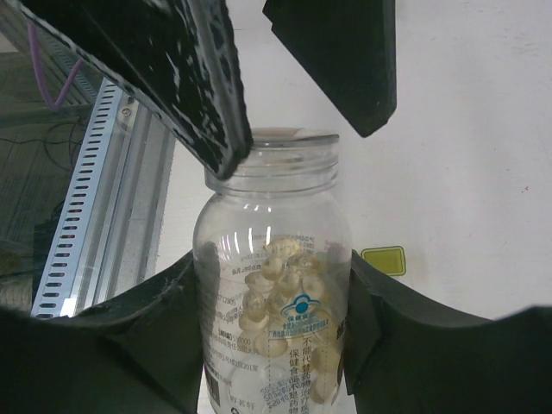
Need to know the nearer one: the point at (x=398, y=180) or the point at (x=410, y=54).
the point at (x=398, y=180)

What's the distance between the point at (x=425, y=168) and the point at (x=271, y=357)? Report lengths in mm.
351 millimeters

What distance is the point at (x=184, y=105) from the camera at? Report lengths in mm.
76 millimeters

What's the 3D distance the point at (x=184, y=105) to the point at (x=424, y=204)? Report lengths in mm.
347 millimeters

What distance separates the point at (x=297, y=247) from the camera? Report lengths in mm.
86 millimeters

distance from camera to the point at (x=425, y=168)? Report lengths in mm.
388 millimeters

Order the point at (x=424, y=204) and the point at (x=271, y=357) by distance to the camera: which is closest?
the point at (x=271, y=357)

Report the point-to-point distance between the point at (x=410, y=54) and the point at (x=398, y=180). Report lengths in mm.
204 millimeters

